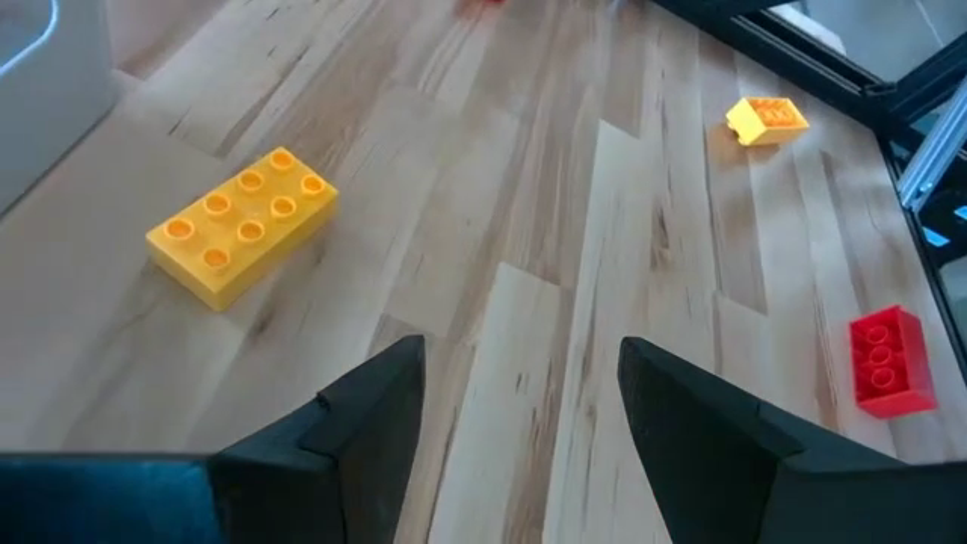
To aim the arm at the yellow block at [242, 224], jog it 10 centimeters to the left and 1 centimeter up.
Along the tool axis, the yellow block at [242, 224] sits beyond the tool tip by 8 centimeters.
